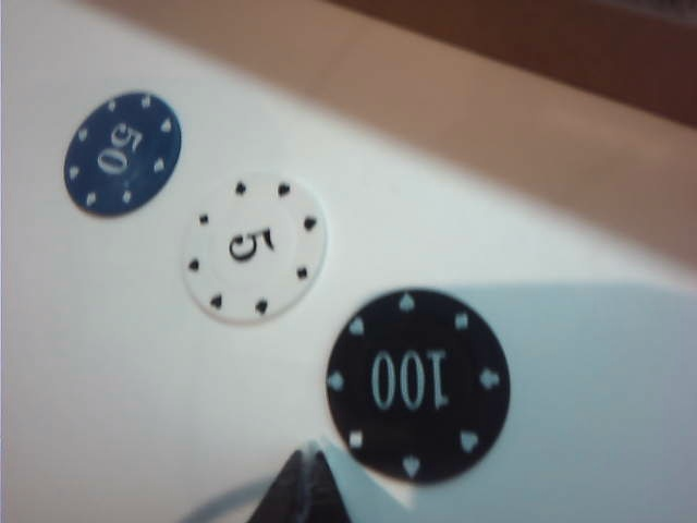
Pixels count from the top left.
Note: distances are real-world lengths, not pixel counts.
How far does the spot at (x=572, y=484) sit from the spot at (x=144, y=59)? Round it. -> In the real scene, the spot at (x=144, y=59) and the spot at (x=572, y=484) are separated by 16 cm, point to point.
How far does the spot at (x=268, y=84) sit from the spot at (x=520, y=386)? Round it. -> In the real scene, the spot at (x=520, y=386) and the spot at (x=268, y=84) are separated by 10 cm, point to point.
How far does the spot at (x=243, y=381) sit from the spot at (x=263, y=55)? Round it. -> In the real scene, the spot at (x=263, y=55) and the spot at (x=243, y=381) are separated by 9 cm, point to point.
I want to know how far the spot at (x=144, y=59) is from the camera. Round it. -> In camera coordinates, the spot at (x=144, y=59) has a depth of 15 cm.
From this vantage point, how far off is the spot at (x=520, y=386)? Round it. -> In this image, the depth of the spot at (x=520, y=386) is roughly 10 cm.
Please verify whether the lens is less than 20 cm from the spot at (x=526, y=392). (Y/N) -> Y.
